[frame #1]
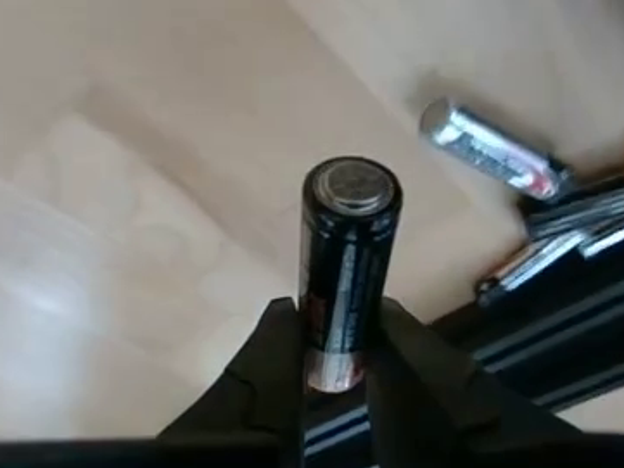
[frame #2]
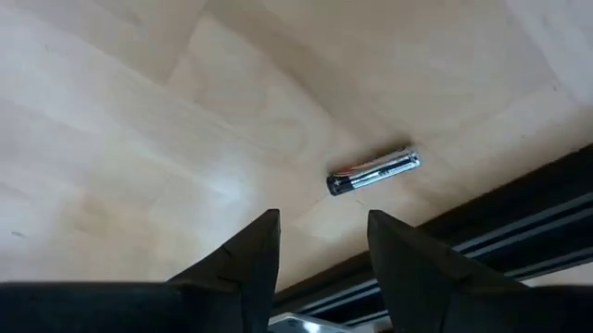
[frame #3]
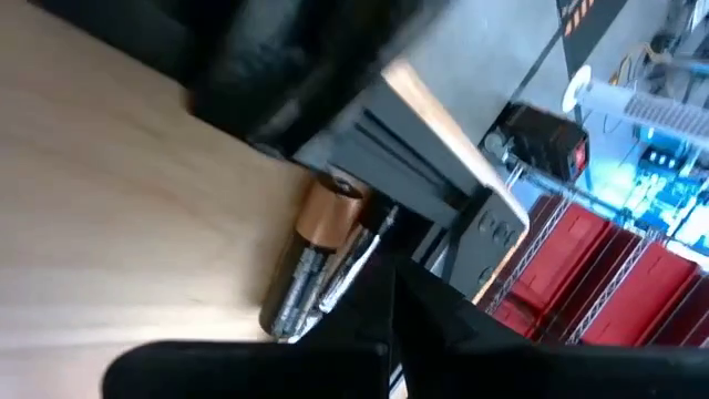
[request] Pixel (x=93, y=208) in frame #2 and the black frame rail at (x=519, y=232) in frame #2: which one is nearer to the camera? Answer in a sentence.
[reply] The black frame rail at (x=519, y=232) in frame #2 is closest.
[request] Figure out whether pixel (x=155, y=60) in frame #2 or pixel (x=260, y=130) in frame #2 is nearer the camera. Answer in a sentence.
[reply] Pixel (x=155, y=60) in frame #2 is closest.
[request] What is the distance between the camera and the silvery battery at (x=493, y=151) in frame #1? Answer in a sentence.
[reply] That's 0.153 m.
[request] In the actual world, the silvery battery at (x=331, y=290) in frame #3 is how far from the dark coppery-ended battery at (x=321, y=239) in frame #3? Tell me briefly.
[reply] Straight line: 0.024 m.
